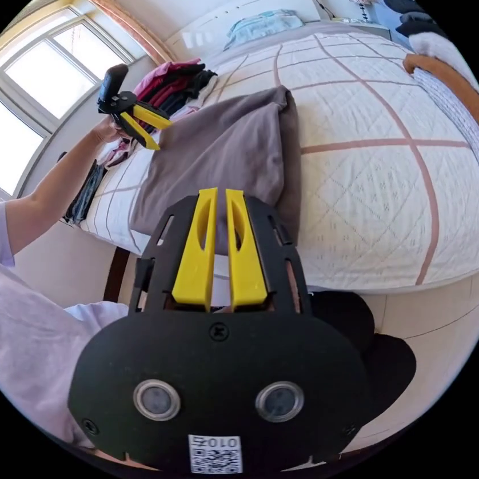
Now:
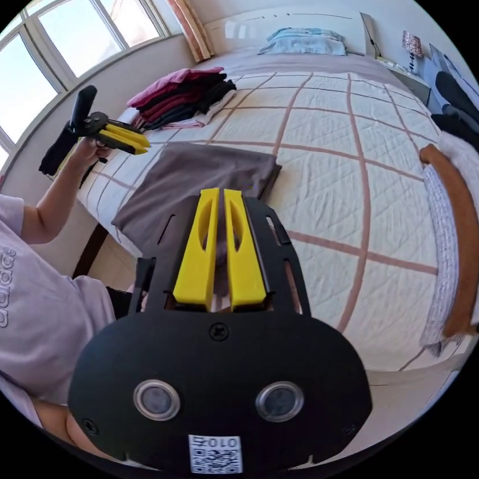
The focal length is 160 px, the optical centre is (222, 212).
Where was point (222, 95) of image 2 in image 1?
[206, 80]
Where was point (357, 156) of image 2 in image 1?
[356, 80]
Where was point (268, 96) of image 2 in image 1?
[251, 69]
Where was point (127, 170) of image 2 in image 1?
[131, 173]
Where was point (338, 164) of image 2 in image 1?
[343, 87]
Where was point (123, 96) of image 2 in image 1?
hidden
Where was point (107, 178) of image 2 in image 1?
[110, 192]
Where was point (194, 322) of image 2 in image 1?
on the gripper
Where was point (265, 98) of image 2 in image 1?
[248, 71]
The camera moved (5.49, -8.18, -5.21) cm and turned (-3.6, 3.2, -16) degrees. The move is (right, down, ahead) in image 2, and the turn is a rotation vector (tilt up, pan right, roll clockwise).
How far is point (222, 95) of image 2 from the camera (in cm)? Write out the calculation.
Same point in image 1: (206, 80)
Lens distortion: too large to triangulate
Depth: about 46.6 cm
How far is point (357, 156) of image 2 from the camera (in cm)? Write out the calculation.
Same point in image 1: (356, 80)
Lens distortion: too large to triangulate
Depth: about 23.1 cm
